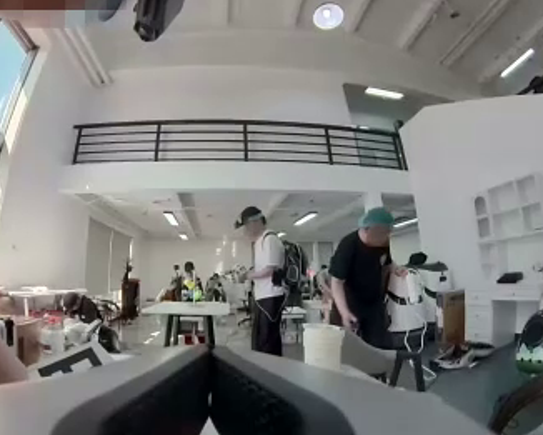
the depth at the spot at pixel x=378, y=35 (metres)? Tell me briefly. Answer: About 5.11 m.
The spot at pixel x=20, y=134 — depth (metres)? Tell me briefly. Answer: I'd say 2.13 m.
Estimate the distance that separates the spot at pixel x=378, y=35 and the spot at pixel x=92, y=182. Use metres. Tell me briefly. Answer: Estimated: 6.75 m.
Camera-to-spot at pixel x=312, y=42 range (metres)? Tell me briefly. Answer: Looks like 4.88 m.
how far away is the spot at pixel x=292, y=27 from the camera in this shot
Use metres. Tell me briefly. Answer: 4.76 m.
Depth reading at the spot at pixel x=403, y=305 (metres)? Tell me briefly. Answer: I'd estimate 2.98 m.
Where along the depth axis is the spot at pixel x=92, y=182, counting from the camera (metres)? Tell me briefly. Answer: 3.27 m or so.
